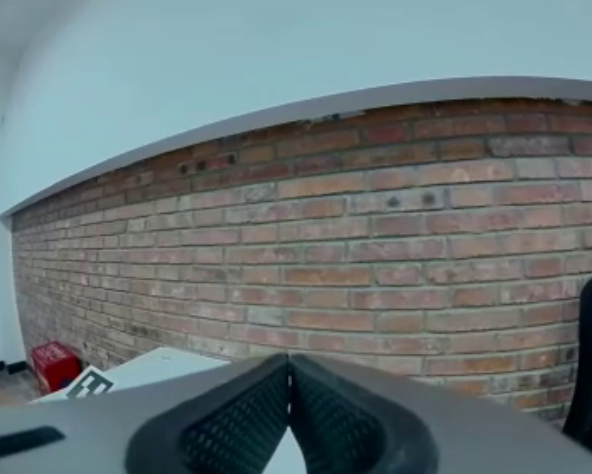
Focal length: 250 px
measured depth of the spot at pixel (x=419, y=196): 55.5 cm.
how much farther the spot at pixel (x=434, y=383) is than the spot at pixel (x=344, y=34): 7.9 cm.
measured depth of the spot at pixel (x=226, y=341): 73.7 cm.
